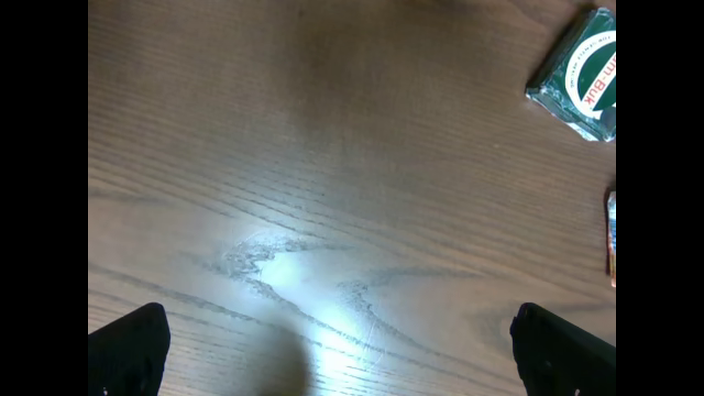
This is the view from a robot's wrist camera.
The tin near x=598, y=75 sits 0.23 metres from the camera.
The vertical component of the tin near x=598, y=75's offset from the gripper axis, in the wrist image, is 0.04 metres up.
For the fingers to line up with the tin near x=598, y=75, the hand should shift 0.17 metres to the right.
